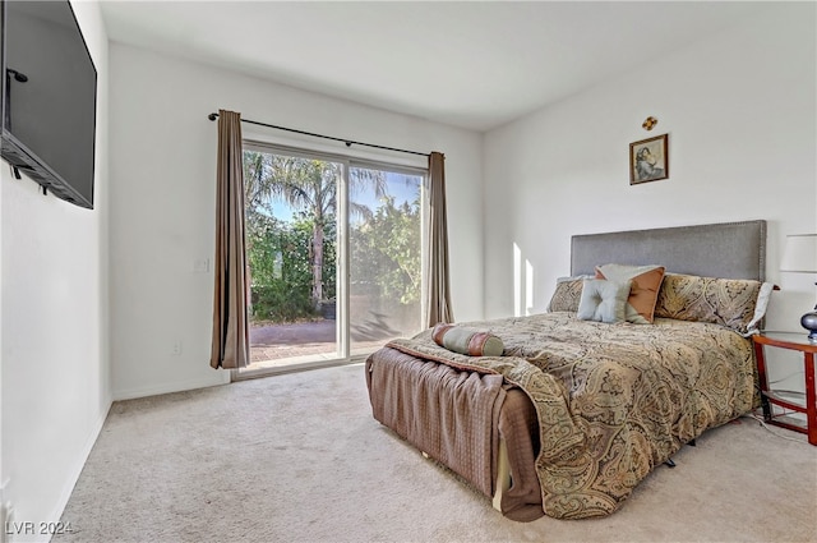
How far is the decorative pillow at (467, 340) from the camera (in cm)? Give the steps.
Opposite edges: (431, 334), (504, 348)
Real size ~ 38.5 cm
Apparent size = sqrt((504 - 431)**2 + (348 - 334)**2) = 74 px
Focal length ~ 400 px
Depth = focal length * real size / apparent size = 400 * 38.5 / 74 = 208.1 cm
